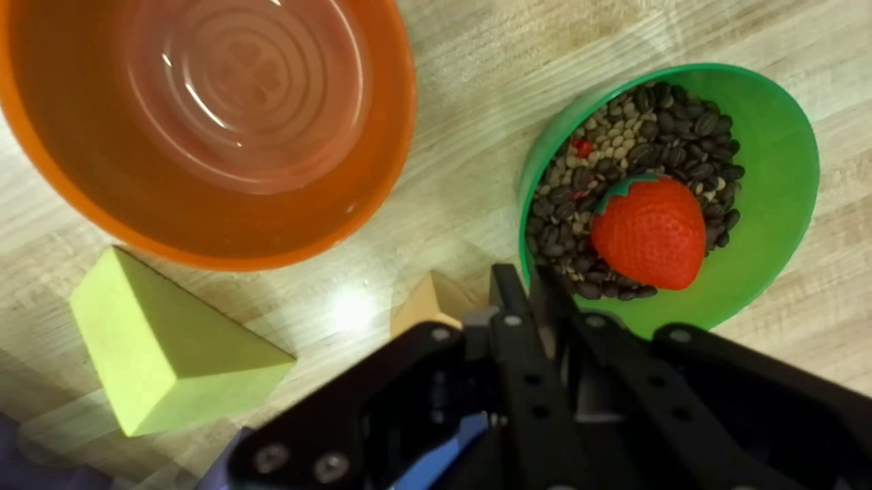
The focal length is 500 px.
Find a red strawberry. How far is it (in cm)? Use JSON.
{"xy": [650, 235], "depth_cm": 19.7}
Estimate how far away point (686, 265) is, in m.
0.194
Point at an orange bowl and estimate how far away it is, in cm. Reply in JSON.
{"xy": [272, 231], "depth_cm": 19.2}
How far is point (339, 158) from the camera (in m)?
0.205
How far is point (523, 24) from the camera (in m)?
0.202
